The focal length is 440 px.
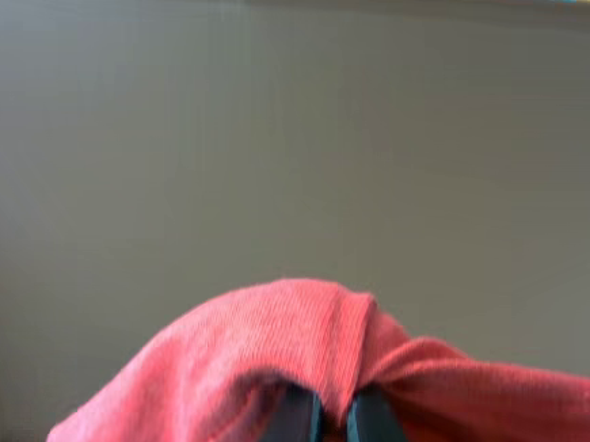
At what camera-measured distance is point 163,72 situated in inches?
22.39

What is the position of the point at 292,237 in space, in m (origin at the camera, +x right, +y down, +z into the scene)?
(-0.003, 0.025, 0.642)

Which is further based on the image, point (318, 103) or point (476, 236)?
point (476, 236)

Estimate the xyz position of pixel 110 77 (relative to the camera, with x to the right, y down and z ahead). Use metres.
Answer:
(-0.231, -0.180, 0.578)

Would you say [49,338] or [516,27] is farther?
[49,338]

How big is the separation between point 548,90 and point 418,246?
0.875ft

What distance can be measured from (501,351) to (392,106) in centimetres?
44.4

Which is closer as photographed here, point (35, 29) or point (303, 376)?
point (303, 376)

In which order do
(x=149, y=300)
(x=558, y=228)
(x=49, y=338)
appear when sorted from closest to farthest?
(x=558, y=228) < (x=149, y=300) < (x=49, y=338)

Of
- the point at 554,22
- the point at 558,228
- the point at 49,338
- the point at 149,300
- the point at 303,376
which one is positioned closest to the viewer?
the point at 303,376

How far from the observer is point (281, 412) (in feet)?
0.228

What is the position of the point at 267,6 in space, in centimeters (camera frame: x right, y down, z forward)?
(-3.1, -25.4, 52.5)

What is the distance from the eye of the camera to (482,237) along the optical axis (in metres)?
0.616

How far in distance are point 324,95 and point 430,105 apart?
5.32 inches

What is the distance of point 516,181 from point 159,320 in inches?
22.79

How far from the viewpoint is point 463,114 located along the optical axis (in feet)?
1.793

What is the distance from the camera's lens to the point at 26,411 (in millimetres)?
830

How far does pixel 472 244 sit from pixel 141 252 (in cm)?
48.8

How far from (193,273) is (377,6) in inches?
17.70

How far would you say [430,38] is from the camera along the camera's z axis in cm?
51.4

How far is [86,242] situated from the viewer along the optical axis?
2.216 feet

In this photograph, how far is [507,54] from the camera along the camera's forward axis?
1.677ft

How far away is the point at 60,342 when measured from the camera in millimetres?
759
